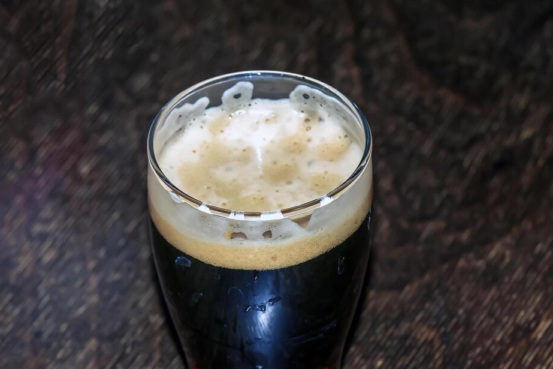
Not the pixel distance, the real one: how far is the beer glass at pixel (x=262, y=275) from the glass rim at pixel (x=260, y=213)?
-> 30 mm
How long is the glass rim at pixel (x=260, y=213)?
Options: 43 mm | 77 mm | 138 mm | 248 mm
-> 77 mm
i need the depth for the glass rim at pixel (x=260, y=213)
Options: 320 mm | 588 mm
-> 588 mm
